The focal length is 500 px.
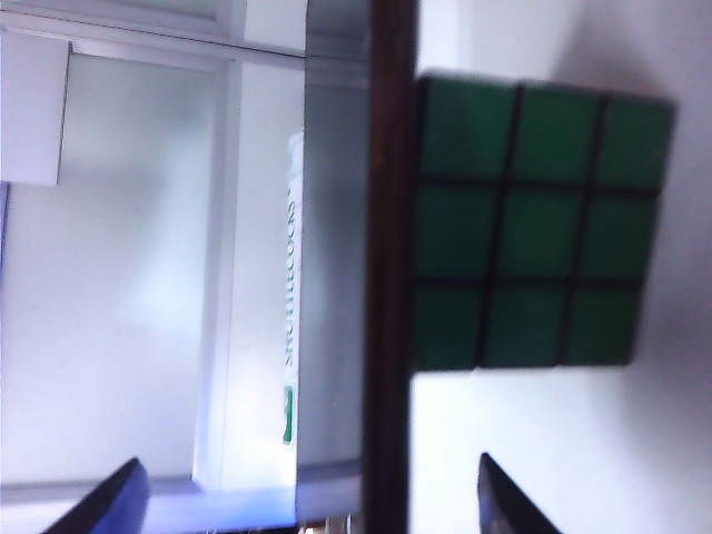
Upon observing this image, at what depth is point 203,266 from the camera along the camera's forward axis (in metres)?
0.676

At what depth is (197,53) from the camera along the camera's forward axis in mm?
673

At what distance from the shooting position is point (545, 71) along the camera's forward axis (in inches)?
6.11

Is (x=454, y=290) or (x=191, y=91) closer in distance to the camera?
(x=454, y=290)

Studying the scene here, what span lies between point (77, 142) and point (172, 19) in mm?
198

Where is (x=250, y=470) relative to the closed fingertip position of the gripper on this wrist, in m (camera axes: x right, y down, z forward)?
(-0.133, 0.224, 0.551)

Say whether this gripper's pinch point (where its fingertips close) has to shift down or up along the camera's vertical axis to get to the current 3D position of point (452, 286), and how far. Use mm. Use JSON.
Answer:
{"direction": "up", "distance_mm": 33}

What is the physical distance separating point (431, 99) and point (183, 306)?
0.629m

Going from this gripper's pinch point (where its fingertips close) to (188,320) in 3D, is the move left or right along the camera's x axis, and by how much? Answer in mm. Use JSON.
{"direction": "left", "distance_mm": 219}

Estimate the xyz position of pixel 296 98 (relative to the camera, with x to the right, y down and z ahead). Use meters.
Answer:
(-0.092, -0.233, 0.707)

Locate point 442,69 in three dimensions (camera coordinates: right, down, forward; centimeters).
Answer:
(3.6, -8.9, 23.1)

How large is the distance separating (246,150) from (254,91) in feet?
0.273

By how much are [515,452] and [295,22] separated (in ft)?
1.949

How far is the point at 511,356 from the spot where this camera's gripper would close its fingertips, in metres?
0.044

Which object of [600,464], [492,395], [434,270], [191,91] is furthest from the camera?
[191,91]

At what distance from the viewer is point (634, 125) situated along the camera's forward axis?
106mm

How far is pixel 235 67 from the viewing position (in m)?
0.689

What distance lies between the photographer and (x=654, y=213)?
0.110m

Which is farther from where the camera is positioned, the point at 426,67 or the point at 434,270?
the point at 426,67

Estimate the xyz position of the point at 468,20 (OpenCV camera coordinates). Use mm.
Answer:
(43, -100, 207)

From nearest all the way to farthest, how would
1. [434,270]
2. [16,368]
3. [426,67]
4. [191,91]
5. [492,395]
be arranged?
[434,270] < [492,395] < [426,67] < [16,368] < [191,91]

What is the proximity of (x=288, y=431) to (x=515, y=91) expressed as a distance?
0.512m

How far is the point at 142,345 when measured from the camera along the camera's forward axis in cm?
64.7

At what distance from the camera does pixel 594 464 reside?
13.3 centimetres

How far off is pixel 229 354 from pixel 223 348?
0.037 ft

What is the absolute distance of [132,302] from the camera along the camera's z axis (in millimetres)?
648

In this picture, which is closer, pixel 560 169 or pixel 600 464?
pixel 560 169
